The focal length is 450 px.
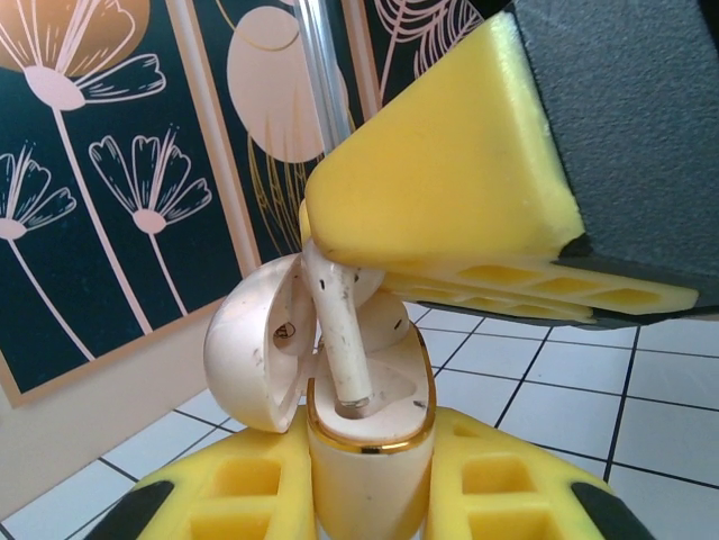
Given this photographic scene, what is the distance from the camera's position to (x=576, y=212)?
0.05 meters

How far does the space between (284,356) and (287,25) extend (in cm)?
80.6

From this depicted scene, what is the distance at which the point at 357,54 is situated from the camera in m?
0.77

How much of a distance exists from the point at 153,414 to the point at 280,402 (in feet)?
1.90

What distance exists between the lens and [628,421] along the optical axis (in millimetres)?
404

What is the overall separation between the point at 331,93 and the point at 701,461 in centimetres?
72.7

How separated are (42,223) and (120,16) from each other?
270 mm

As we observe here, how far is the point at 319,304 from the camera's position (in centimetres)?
7.1

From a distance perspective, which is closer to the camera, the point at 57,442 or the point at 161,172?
the point at 57,442

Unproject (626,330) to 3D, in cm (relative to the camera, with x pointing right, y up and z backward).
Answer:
(34.0, -7.3, -55.7)

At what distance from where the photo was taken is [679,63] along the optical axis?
0.06m

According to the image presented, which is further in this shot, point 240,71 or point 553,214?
point 240,71

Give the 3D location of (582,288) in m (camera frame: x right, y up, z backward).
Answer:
(0.035, -0.003, -0.069)

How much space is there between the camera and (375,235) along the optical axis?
65mm

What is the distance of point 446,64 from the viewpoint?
0.06 meters

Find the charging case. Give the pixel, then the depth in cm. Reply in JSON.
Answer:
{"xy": [365, 467], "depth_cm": 6.6}

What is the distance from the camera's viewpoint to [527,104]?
5.7cm

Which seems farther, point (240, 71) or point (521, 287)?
point (240, 71)
